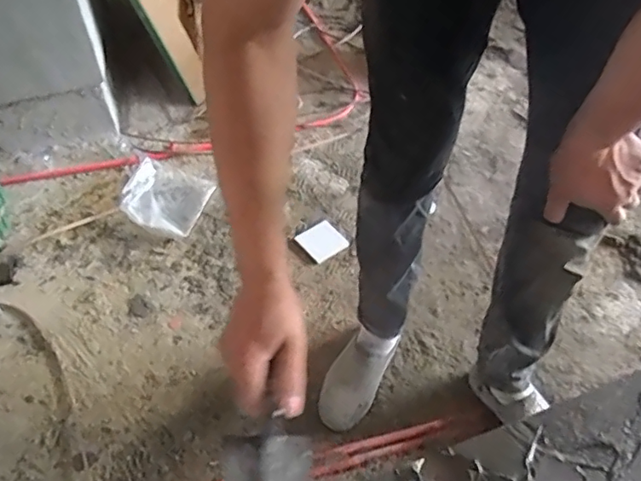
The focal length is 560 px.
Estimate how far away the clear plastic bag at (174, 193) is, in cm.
145.9
